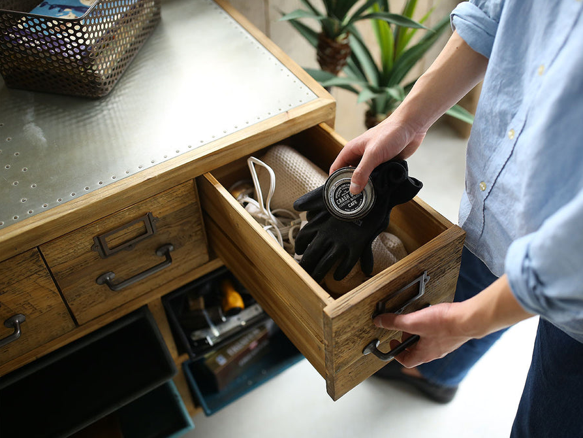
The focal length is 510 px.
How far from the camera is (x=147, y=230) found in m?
0.89

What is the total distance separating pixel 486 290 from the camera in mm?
610

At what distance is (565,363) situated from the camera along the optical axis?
699 millimetres

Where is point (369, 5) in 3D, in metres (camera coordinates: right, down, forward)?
(0.19, -0.51, 1.22)

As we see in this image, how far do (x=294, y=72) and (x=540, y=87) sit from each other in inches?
20.9

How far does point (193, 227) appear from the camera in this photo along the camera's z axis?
97 centimetres

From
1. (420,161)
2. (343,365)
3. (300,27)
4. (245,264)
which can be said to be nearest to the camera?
(343,365)

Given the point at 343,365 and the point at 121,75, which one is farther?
the point at 121,75

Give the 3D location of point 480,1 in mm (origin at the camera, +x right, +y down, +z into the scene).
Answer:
(266, -305, 719)

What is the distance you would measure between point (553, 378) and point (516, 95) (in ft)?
1.30

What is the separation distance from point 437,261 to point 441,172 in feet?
4.30

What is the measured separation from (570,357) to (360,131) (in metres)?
1.45

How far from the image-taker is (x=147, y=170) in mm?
836

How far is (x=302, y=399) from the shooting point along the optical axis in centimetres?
141

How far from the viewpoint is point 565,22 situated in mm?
562

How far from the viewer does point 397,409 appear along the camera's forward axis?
139 centimetres

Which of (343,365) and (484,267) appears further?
(484,267)

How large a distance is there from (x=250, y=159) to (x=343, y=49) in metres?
0.53

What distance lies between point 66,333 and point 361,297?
58cm

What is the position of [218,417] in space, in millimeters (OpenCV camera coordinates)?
(-197, 535, 1379)

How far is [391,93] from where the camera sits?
4.16ft

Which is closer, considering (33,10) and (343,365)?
(343,365)

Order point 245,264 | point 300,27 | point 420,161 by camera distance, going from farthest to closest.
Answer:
point 420,161
point 300,27
point 245,264
